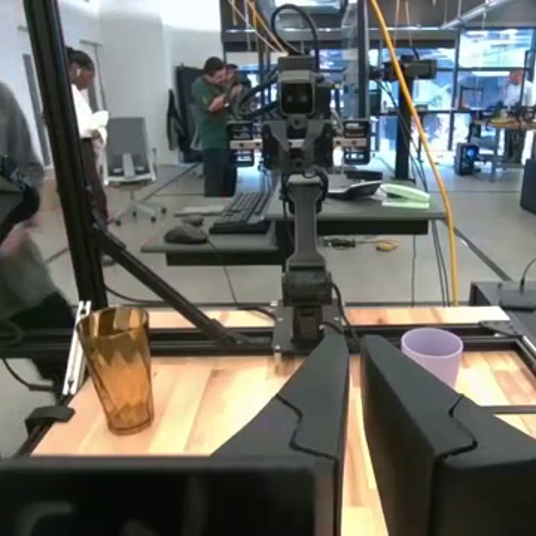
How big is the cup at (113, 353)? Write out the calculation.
Actual span ≈ 17.0 cm
Opposite edges: (111, 309), (118, 434)
Span in pixels = √((118 - 111)² + (434 - 309)²) = 125 px
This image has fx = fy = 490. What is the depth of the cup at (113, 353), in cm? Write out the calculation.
Distance = focal length · actual span / span in pixels = 490 · 17.0 / 125 = 66.6 cm
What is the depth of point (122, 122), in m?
4.809
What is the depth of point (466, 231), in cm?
460.1
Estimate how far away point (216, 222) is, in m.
1.331
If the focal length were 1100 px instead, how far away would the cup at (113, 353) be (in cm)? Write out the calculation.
Distance = focal length · actual span / span in pixels = 1100 · 17.0 / 125 = 149.6 cm
